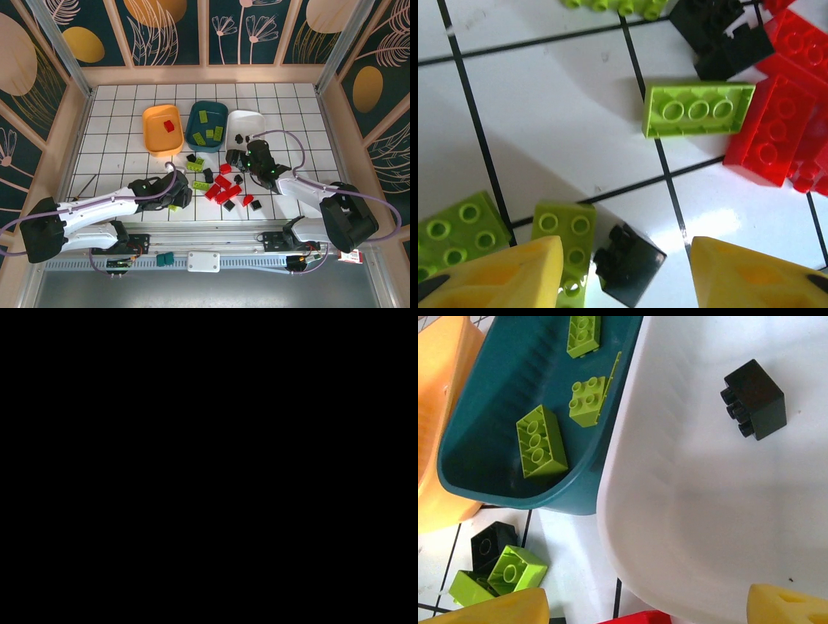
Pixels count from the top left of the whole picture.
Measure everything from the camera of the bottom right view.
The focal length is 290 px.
Physically, the black lego at [756, 399] is about 4.2 centimeters in length.
In this image, the depth of the white tub at [713, 499] is roughly 17.9 centimeters.
Going straight from the white tub at [713, 499] to the black lego at [756, 399] covers 6.2 centimeters.
